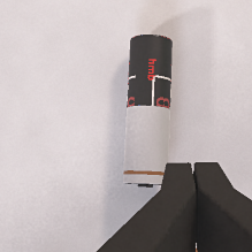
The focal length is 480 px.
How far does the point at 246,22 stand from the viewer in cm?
24.7

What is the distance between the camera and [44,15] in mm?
252

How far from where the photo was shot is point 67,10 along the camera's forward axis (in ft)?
0.83

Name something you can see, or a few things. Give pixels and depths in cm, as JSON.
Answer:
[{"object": "battery", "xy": [147, 110], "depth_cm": 22.2}]

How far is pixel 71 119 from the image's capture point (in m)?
0.24
